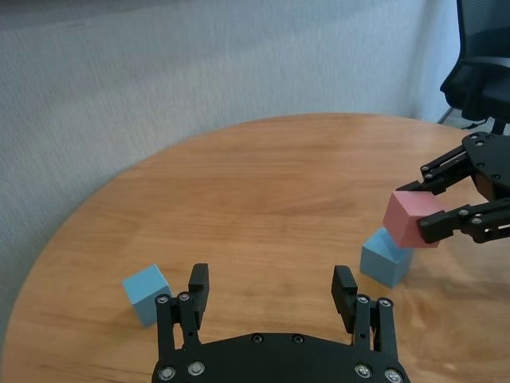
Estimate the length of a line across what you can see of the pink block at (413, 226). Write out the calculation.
Real span ≈ 4.1 cm
Edges: (412, 246), (416, 191)
Span in the image = √((416 - 412)² + (246 - 191)²) = 55 px
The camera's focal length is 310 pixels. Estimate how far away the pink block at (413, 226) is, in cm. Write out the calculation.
Distance = focal length × real span / span in the image = 310 × 4.1 / 55 = 23.1 cm
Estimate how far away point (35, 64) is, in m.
0.371
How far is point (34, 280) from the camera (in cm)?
31.1
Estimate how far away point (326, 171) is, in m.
0.412
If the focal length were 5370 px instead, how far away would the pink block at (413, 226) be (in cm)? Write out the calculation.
Distance = focal length × real span / span in the image = 5370 × 4.1 / 55 = 400.3 cm
